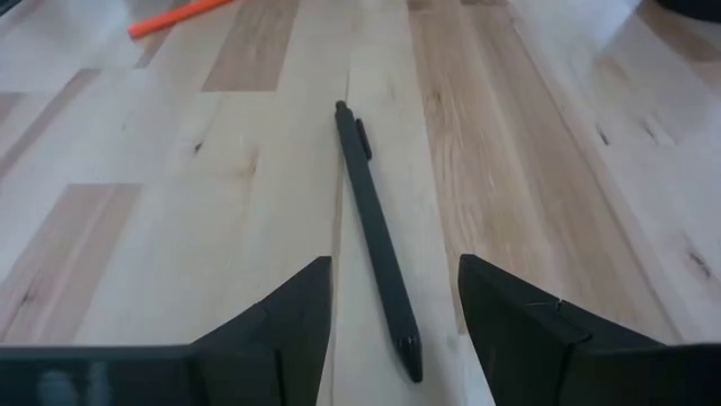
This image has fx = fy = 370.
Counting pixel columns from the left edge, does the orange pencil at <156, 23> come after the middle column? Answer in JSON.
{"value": "no"}
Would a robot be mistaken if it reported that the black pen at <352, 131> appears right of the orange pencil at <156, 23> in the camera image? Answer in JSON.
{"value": "no"}
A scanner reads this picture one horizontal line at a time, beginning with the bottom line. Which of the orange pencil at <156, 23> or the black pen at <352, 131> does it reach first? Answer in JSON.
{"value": "the black pen"}
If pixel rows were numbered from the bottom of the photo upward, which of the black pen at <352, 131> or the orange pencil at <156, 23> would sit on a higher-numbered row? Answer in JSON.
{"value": "the orange pencil"}
